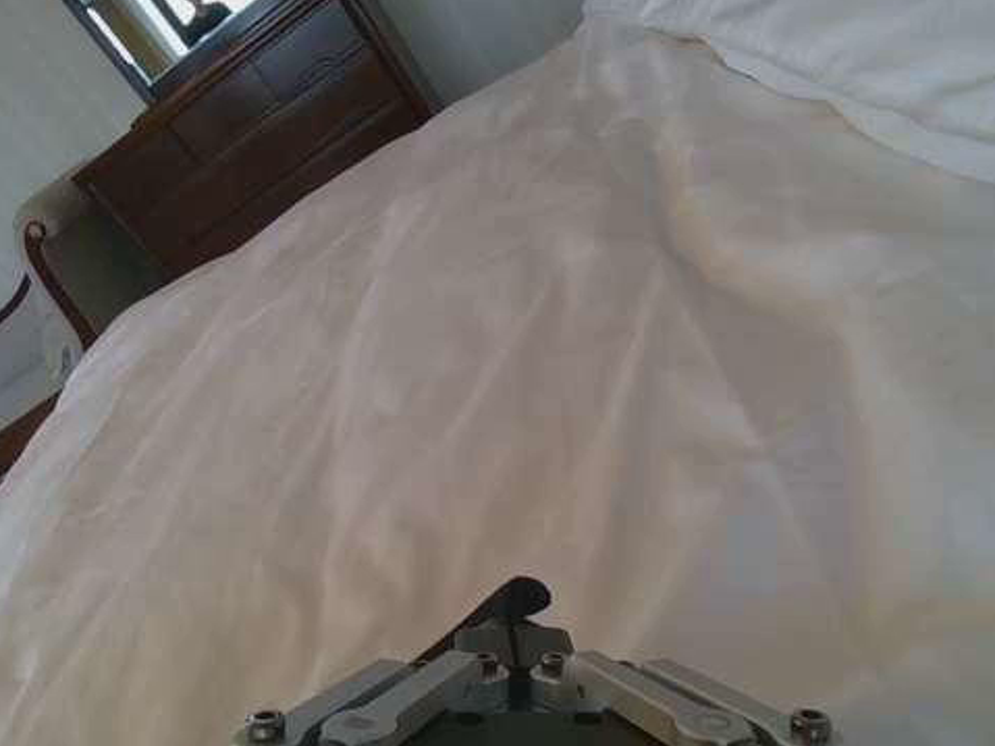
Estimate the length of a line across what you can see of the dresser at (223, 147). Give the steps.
Actual span ≈ 115.2 cm
Edges: (116, 220), (392, 35)
Span in the image = √((392 − 116)² + (220 − 35)²) = 332 px
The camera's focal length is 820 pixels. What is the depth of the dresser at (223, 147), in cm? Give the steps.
Distance = focal length × actual span ÷ span in the image = 820 × 115.2 ÷ 332 = 284.5 cm
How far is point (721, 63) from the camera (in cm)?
69.2
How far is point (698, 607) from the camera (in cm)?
31.0
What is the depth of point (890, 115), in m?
0.43
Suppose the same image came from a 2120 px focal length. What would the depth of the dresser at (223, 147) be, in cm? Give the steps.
Distance = focal length × actual span ÷ span in the image = 2120 × 115.2 ÷ 332 = 735.6 cm
